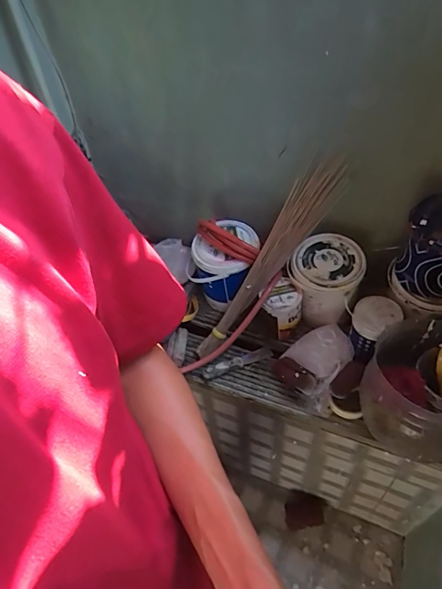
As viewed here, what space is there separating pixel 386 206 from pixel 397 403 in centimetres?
48.3

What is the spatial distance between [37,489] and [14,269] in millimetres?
112

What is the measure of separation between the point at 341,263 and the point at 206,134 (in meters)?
0.484

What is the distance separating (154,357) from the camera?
398 millimetres

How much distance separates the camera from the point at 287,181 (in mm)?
994

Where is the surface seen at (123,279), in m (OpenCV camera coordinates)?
(-0.076, -0.012, 0.317)

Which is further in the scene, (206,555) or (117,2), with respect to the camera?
(117,2)

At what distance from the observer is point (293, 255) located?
39.57 inches

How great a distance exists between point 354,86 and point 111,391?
1019 mm

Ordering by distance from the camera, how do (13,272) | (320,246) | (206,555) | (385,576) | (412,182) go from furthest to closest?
(385,576) → (320,246) → (412,182) → (206,555) → (13,272)

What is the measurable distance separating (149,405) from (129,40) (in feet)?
3.079

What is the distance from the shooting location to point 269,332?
3.623 ft

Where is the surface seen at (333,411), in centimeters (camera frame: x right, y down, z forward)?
(26.0, 27.0, 93.7)

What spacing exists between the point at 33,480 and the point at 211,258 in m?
0.865

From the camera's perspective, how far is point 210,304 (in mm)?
1175

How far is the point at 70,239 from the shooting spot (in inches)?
8.99

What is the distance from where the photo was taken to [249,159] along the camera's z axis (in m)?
1.028

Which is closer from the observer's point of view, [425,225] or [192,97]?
[425,225]

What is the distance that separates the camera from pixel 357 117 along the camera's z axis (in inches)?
44.29

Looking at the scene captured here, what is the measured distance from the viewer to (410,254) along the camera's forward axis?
840 mm

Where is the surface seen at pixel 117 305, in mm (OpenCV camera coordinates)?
(-83, 9, 323)

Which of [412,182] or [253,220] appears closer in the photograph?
[412,182]

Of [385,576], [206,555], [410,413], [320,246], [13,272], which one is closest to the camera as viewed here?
[13,272]
